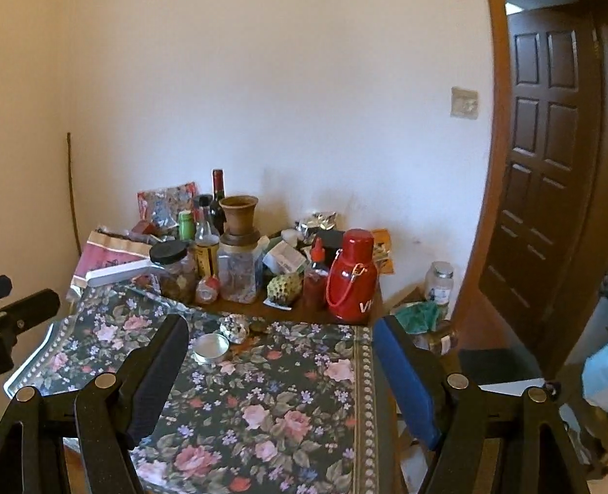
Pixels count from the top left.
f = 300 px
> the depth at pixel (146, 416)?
Maybe 6.4 cm.
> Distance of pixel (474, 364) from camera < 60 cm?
no
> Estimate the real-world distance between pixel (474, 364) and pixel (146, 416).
About 173.7 cm.
